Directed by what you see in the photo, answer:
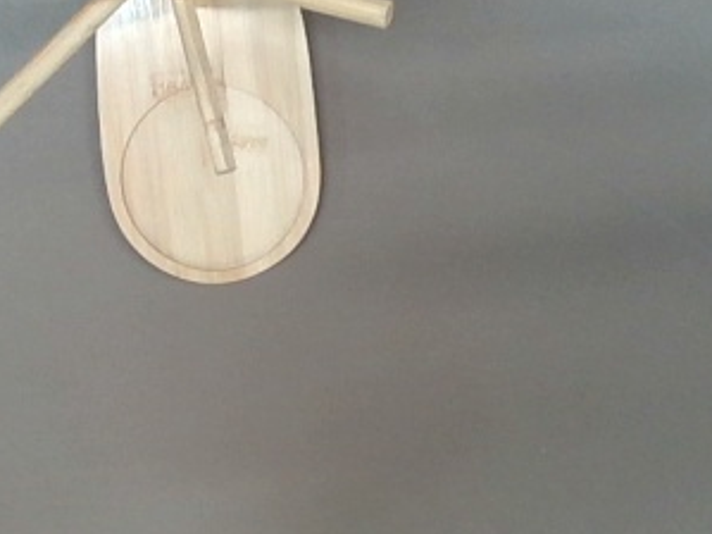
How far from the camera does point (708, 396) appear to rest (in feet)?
2.195

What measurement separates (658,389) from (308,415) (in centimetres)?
24.2

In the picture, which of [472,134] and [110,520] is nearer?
[472,134]

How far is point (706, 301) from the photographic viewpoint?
25.65 inches

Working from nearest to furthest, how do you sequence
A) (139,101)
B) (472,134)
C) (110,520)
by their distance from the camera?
(139,101)
(472,134)
(110,520)

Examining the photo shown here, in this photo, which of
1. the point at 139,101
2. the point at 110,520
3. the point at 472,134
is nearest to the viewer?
the point at 139,101

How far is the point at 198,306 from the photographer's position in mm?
614

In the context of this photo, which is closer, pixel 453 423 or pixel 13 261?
pixel 13 261

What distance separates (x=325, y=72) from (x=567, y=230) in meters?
0.191

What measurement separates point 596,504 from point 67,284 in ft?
1.322

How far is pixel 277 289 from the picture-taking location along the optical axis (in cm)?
61.7

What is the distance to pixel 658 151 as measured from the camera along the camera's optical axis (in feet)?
2.041

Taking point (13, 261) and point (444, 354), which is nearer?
point (13, 261)

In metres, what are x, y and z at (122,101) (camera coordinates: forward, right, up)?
(0.564, -0.146, 0.104)

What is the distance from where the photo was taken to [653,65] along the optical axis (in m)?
0.608

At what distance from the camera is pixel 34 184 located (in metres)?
0.582

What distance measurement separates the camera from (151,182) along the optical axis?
579 mm

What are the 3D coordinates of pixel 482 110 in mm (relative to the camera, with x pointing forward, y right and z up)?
(603, 79, 100)

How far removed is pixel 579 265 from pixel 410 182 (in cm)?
12.8

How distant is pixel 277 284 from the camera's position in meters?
0.616

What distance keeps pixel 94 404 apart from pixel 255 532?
5.89 inches

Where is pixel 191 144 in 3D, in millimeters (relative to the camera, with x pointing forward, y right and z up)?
(577, -105, 78)

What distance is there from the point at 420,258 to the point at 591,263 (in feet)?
0.377
